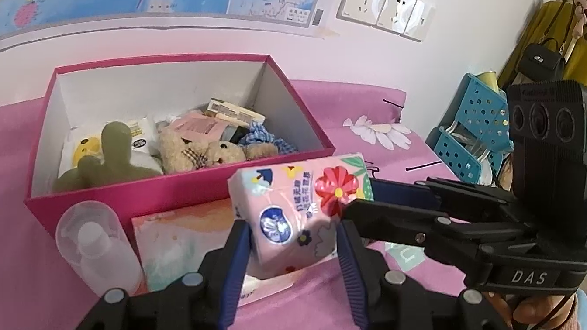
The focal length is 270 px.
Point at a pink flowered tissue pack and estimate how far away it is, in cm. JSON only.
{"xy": [299, 209], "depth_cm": 12.1}
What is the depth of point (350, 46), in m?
0.441
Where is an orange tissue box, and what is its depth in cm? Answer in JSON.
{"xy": [182, 236], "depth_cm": 18.7}
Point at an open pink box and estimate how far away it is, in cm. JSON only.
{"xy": [182, 187], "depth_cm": 19.4}
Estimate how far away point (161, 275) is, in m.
0.159
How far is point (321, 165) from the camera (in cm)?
13.3
